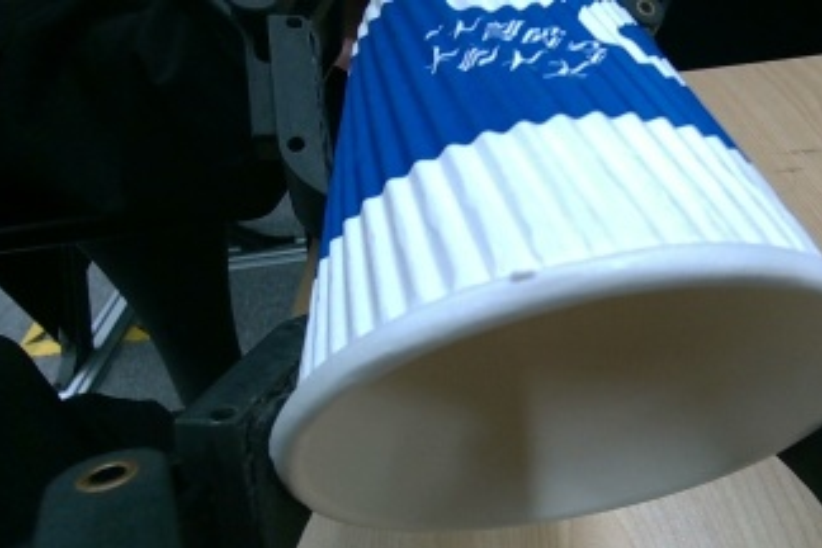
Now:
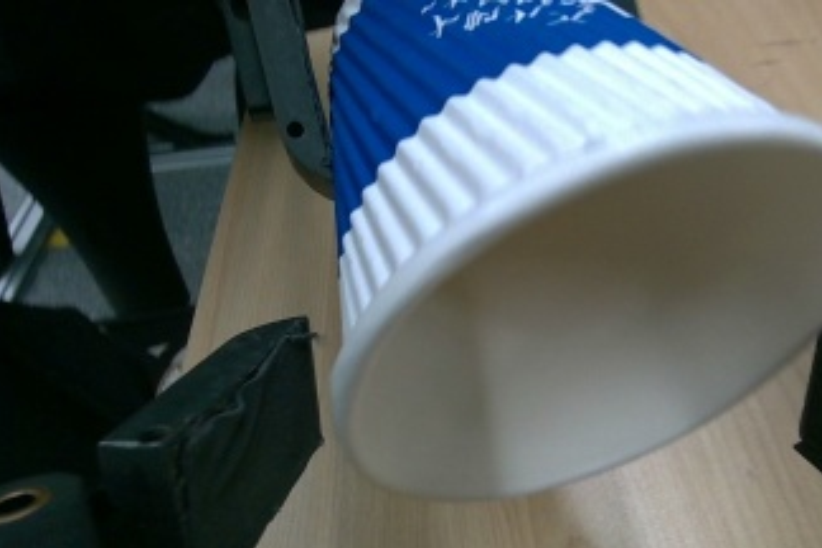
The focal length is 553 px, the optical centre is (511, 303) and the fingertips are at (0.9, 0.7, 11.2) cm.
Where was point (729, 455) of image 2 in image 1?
out of view
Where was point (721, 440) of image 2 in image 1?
[765, 535]
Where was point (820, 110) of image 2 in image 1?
out of view
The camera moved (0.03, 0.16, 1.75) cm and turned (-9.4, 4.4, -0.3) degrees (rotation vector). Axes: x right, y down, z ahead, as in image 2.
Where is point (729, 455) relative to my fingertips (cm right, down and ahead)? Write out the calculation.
Same point in image 1: out of view, so can't triangulate
Depth by eye ≈ 17.7 cm
Right of the camera = (x - centre x) × depth / focal length = (729 - 511) × 17.7 / 553 = 7.0 cm
Down from the camera = (y - centre y) × depth / focal length = (455 - 303) × 17.7 / 553 = 4.9 cm
Offset = (right, down, depth) - fingertips = (7.0, 4.9, 17.7) - (0.9, 0.7, 11.2) = (6.1, 4.2, 6.5) cm
Between the fingers? no
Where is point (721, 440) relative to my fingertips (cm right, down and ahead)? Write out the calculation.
Same point in image 1: (765, 535)
Lens distortion: small
Without the rotation = (765, 535) rotated by (9.4, -4.4, 0.3) degrees = (703, 430)
Parallax in x = 703 - 721 = -18 px
Pixels from centre = 703 - 511 = 192 px
Depth = (focal length × move right - pixels from centre × move ahead) / parallax = (553 × 0.03 - 192 × 1.75) / (-18) = (16.59 - 336) / (-18) = -319.41 / (-18) = 17.7 cm
Right of the camera = (x - centre x) × depth / focal length = (721 - 511) × 17.7 / 553 = 6.7 cm
Down from the camera = (y - centre y) × depth / focal length = (440 - 303) × 17.7 / 553 = 4.4 cm
Offset = (right, down, depth) - fingertips = (6.7, 4.4, 17.7) - (0.9, 0.7, 11.2) = (5.8, 3.7, 6.5) cm
Between the fingers? no
